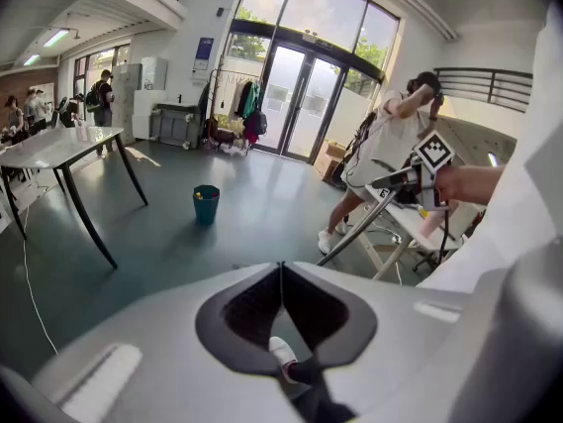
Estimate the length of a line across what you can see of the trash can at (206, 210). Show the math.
True size ≈ 32.9 cm
Endpoints: (206, 185), (206, 224)
Size in the image = 224 − 185 = 39 px
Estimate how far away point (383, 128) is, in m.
0.833
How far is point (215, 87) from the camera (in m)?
2.299
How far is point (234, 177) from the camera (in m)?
2.020
